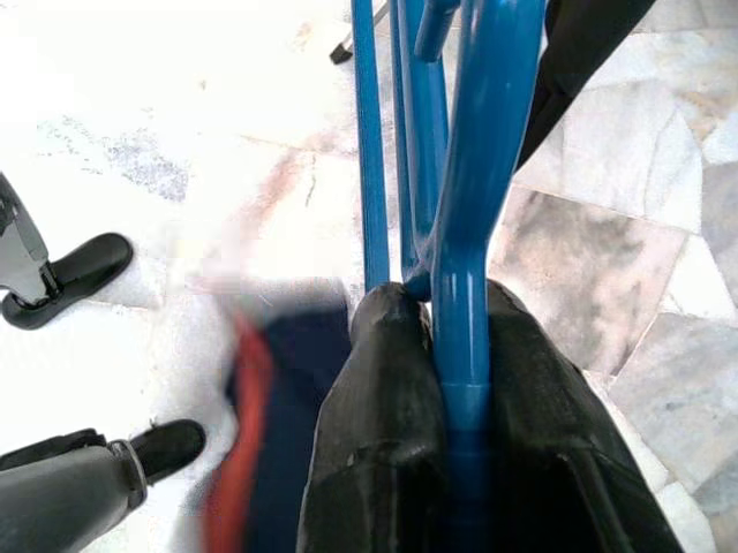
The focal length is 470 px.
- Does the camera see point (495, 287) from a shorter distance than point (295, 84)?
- Yes
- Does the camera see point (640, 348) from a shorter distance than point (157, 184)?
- No
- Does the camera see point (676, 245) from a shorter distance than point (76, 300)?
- No
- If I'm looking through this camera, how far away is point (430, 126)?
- 110 mm
